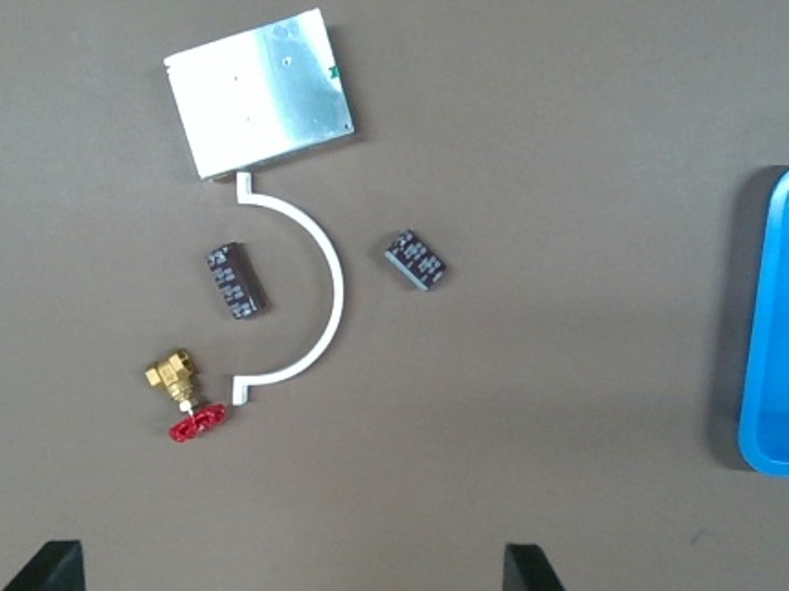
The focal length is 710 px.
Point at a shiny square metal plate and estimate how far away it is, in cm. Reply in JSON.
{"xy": [261, 90], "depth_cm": 56.2}
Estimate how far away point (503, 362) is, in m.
0.623
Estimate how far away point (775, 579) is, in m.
0.642
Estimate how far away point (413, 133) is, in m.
0.599
